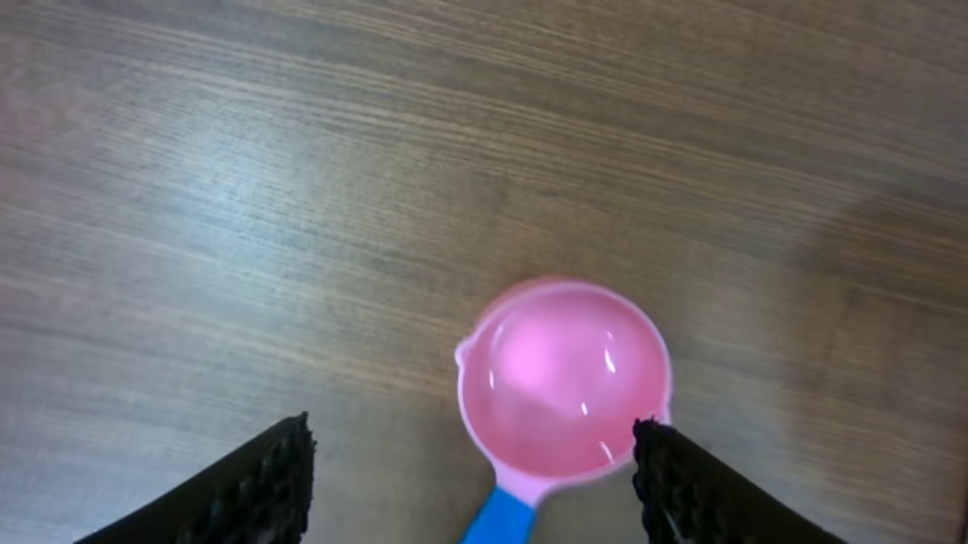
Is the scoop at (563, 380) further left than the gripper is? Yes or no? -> No.
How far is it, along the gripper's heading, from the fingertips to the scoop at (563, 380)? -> 9 cm.
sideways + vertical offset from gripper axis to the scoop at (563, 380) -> Right 3 cm; down 6 cm.
